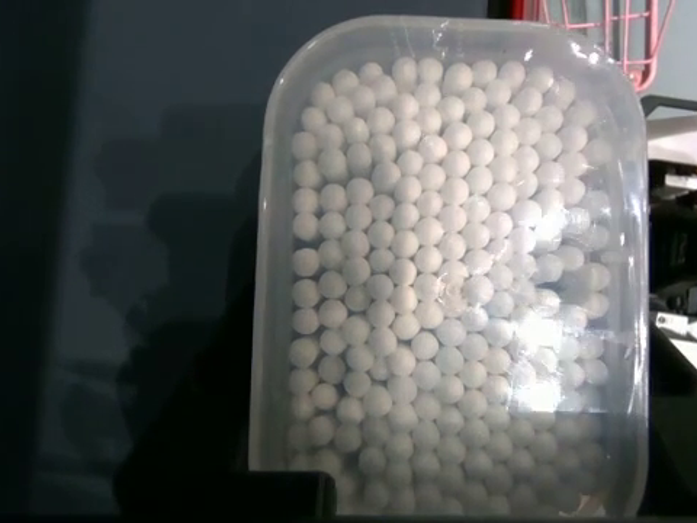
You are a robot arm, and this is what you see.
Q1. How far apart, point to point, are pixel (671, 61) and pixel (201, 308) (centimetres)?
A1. 99.0 cm

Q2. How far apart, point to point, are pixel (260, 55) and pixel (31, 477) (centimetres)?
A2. 15.6 cm

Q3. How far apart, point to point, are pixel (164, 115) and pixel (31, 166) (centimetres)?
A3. 4.5 cm

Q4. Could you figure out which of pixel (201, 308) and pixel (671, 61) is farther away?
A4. Pixel (671, 61)

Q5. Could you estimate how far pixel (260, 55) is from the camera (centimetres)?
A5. 16.7 cm

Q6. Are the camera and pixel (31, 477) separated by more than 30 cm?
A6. No

